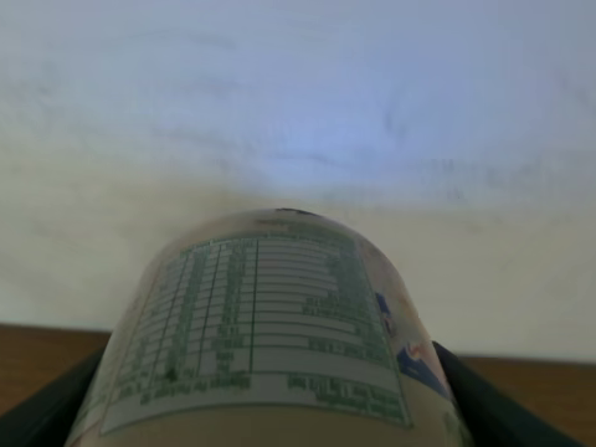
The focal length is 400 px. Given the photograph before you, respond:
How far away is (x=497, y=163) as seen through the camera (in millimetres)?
186

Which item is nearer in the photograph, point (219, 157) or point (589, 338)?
point (219, 157)

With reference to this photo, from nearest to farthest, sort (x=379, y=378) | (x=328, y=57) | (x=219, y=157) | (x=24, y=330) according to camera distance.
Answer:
(x=379, y=378) → (x=328, y=57) → (x=219, y=157) → (x=24, y=330)

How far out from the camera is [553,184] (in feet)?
0.642

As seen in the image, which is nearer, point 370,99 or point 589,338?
point 370,99

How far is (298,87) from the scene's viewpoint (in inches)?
6.19

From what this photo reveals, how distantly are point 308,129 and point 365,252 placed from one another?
9.2cm

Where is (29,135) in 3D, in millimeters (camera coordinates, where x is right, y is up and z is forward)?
(-115, 37, 162)

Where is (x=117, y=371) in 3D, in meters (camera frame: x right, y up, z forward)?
(-0.030, -0.025, 0.064)

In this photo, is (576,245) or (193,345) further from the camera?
(576,245)

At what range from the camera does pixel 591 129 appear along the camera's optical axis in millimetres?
178

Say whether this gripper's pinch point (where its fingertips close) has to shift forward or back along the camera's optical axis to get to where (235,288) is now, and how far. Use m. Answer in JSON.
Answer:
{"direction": "back", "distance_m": 0.024}

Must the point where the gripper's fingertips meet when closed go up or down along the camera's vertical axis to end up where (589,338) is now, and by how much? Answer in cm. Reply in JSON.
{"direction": "down", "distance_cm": 4.2}

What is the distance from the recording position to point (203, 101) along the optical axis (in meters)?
0.158

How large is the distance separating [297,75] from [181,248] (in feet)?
0.314

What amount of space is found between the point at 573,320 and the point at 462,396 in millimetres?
246

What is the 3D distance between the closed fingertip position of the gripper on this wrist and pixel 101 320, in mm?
193

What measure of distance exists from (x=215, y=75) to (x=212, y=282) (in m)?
0.105

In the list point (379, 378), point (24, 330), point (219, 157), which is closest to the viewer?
point (379, 378)

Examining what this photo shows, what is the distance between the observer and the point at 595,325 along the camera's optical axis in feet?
0.894

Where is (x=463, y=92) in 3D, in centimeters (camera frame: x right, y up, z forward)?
(6.4, 5.1, 16.3)

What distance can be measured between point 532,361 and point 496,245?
0.133 meters

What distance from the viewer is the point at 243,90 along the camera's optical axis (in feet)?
0.512

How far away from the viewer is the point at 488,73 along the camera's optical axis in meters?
0.159

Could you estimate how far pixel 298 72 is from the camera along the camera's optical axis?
0.504 feet

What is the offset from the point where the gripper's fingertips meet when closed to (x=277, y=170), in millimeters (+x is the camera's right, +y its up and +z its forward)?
(0, 58, 87)

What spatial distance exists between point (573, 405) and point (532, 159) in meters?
0.198
